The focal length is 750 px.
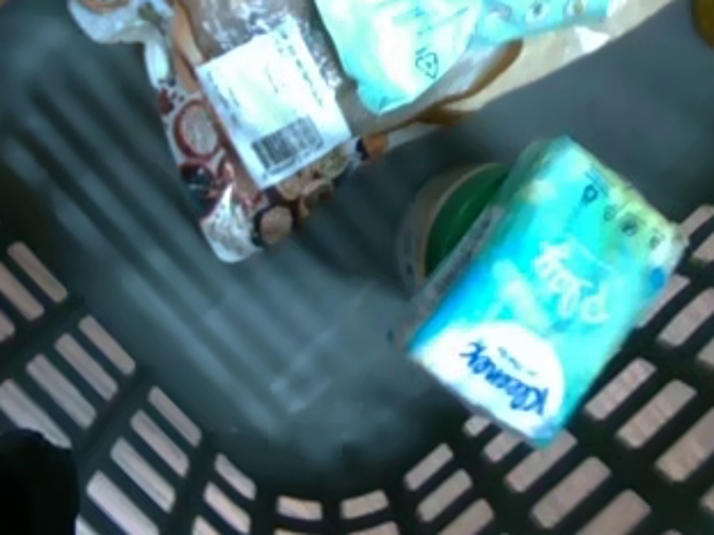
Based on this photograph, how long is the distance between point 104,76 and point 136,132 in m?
0.024

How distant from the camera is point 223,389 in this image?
30.8 cm

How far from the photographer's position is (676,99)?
314 mm

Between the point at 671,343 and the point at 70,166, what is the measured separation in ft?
0.754

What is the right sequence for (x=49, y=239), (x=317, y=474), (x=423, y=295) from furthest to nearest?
1. (x=317, y=474)
2. (x=49, y=239)
3. (x=423, y=295)

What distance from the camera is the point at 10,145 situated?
28.6 cm

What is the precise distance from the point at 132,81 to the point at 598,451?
0.215 metres

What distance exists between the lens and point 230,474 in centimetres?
28.6

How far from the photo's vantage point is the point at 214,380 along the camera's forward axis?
1.007 ft

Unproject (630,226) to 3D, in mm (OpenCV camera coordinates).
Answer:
(76, -11, 202)

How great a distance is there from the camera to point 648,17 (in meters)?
0.307

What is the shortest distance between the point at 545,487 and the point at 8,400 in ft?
0.522

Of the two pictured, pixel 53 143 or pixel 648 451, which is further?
pixel 53 143

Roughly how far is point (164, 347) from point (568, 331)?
0.167m

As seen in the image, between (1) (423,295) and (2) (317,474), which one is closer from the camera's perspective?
(1) (423,295)

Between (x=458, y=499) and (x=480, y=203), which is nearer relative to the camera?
(x=480, y=203)

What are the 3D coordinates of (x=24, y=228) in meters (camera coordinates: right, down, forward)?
(-0.121, -0.015, 0.283)

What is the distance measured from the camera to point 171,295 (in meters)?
0.303

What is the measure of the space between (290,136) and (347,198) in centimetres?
4.5

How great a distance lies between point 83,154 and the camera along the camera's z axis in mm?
292

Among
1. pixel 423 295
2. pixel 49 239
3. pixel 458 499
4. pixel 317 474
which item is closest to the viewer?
pixel 423 295

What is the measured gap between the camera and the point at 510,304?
19.8 centimetres

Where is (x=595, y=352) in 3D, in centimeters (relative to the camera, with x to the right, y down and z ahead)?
(6.6, 2.3, 20.2)
